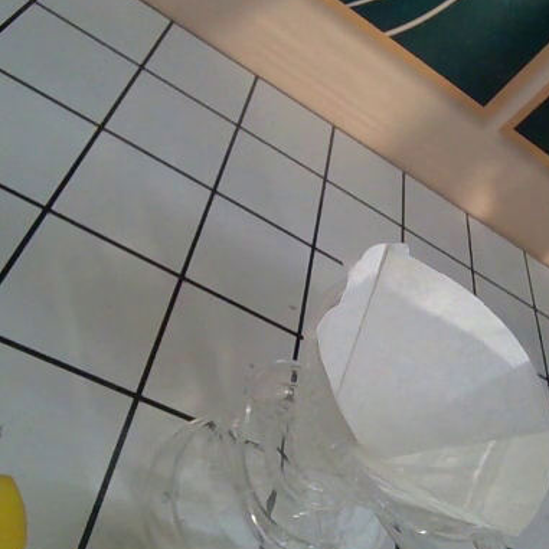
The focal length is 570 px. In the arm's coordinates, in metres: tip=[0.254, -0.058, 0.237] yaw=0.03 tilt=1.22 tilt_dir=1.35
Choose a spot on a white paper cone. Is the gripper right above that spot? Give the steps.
White paper cone: at (428, 366)
Where the gripper would land: below the image
Gap right in the image ≈ 0.103 m
Gap up in the image ≈ 0.094 m
Image right, in the arm's axes = (cos(yaw), sin(yaw)) = (cos(0.03), sin(0.03)) = (1.000, 0.030)
Image up, in the arm's axes = (-sin(yaw), cos(yaw)) = (-0.030, 1.000)
Move = gap right × image right + gap up × image up = 0.103 × (1.000, 0.030) + 0.094 × (-0.030, 1.000) = (0.100, 0.097) m
New position = tip + move = (0.254, -0.058) + (0.100, 0.097) = (0.354, 0.039) m
Length of the move = √(0.100² + 0.097²) = 0.139 m
Lined up (within 0.02 m)? 0.139 ≥ 0.02, so no
